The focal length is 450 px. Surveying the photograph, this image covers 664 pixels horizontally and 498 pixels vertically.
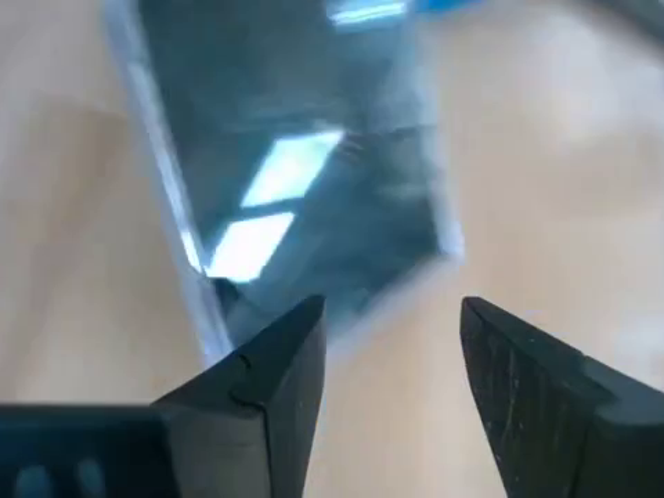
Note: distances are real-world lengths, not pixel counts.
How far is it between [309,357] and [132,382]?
0.087 metres

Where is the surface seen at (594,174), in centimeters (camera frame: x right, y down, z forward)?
(19.4, -5.5, 32.1)

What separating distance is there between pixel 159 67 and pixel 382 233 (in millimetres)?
121

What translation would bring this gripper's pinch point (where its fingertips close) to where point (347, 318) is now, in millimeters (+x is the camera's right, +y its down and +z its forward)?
(-8, 10, 73)

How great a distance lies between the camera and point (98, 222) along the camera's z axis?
161 mm

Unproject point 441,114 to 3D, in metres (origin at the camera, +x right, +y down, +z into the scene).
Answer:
(0.068, -0.083, 0.273)

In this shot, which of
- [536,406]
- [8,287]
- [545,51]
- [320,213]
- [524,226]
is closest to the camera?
[536,406]

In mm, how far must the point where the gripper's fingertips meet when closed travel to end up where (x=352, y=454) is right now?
76

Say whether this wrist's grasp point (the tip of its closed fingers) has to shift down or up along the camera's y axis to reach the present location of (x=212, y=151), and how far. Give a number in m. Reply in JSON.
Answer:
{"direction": "up", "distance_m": 0.059}

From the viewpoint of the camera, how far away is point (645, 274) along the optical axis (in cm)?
29.4

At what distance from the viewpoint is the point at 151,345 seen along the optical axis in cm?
15.1

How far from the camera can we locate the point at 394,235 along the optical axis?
0.208 m

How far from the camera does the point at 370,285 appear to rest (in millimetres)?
191

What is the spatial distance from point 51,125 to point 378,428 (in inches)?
6.54

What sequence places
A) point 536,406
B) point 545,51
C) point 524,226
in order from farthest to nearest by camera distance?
point 545,51 → point 524,226 → point 536,406

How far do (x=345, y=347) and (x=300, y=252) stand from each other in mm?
42

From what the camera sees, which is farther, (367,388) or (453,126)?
(453,126)

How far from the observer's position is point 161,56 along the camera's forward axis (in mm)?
196

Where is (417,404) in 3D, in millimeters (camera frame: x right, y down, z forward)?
(35, 63, 180)

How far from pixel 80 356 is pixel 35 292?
0.99 inches

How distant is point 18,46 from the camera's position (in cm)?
17.6

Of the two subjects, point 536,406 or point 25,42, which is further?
point 25,42

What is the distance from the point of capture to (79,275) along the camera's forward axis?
15.1cm

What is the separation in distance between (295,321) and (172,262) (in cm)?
9.1

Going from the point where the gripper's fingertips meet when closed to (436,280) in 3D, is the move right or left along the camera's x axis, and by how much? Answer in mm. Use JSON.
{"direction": "right", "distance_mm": 35}

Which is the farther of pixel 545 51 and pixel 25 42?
pixel 545 51

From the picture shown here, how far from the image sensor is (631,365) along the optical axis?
24.7 cm
